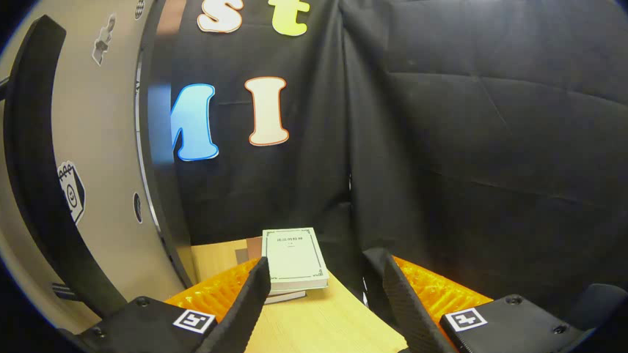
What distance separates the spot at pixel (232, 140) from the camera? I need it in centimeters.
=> I'd say 82 centimeters.
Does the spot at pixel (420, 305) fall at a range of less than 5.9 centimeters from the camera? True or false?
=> false
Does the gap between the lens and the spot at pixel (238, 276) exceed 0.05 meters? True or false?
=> true
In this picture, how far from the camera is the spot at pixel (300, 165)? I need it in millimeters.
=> 1004 millimeters or so.
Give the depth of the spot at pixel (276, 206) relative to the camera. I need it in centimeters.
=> Looks like 98 centimeters.
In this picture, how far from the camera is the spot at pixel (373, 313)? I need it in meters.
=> The depth is 0.51 meters.
